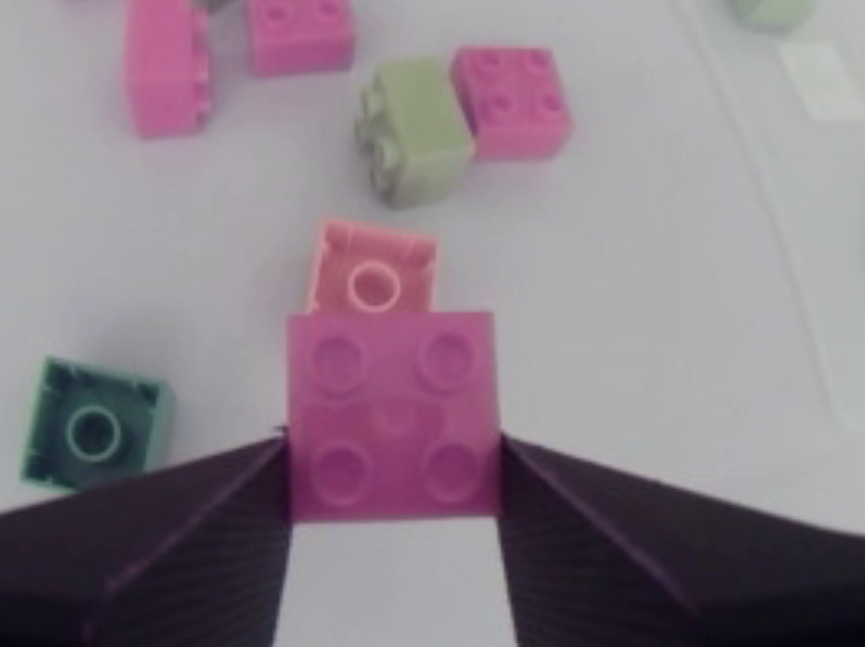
- Moving at the same steady speed straight from the camera, which could the gripper reach first, the red brick located at [391, 411] or the orange brick located at [369, 271]?
- the red brick
- Which of the orange brick located at [369, 271] or the red brick located at [391, 411] leaves more empty space between itself and the bottom of the image?
- the orange brick
